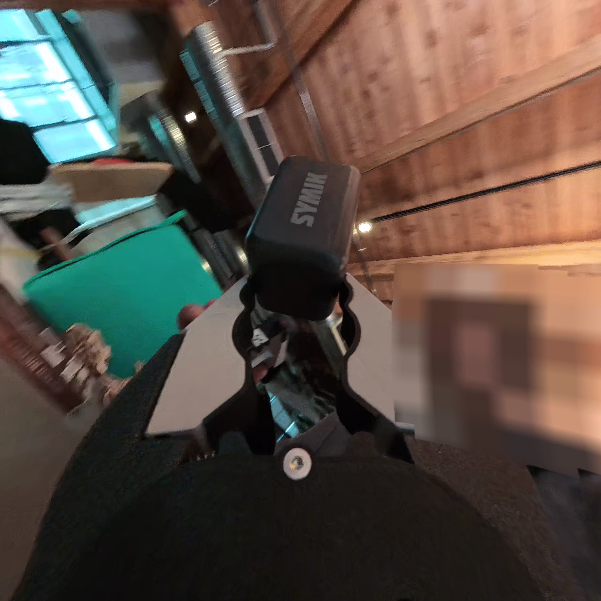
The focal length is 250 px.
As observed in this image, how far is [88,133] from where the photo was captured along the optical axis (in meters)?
4.541

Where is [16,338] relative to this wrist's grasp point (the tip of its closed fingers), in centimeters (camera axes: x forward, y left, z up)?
(9.2, 27.6, -5.1)

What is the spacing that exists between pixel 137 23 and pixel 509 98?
4930mm

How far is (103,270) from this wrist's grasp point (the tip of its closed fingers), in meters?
0.452

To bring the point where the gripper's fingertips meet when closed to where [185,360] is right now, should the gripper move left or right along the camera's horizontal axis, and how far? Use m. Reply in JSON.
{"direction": "left", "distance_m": 0.037}

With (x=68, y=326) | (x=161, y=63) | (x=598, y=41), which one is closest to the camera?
(x=68, y=326)

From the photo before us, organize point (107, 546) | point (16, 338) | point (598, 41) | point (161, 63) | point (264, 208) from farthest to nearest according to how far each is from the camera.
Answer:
point (161, 63), point (598, 41), point (16, 338), point (264, 208), point (107, 546)

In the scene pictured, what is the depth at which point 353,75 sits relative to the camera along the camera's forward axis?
239.7 centimetres

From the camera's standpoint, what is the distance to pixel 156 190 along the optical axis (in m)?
0.757

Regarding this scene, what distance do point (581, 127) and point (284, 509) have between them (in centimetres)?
270.0

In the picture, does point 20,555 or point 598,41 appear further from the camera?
point 598,41

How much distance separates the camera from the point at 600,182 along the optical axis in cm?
171.6

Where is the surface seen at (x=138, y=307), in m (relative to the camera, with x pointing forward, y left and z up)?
(0.469, 0.302, -0.014)

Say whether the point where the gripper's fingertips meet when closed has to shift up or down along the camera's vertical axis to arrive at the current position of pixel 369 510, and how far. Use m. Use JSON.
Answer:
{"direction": "down", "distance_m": 0.052}

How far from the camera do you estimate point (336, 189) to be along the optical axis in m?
0.121

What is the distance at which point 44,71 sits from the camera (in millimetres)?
3905

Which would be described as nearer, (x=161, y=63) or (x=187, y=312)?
(x=187, y=312)

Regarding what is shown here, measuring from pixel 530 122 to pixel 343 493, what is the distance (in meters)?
2.708

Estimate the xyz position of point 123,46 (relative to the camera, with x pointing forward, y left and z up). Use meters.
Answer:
(3.541, 2.481, 3.571)

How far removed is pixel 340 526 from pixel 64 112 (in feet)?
21.528

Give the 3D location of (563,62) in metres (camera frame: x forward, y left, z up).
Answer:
(1.329, -1.388, 1.256)

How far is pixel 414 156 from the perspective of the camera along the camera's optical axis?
240.7 cm

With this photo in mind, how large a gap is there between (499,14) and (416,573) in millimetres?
2759

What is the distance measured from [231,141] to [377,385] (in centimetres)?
342.2

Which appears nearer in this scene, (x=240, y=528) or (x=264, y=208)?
(x=240, y=528)

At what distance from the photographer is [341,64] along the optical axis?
7.955 ft

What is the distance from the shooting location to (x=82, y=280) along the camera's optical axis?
1.398 feet
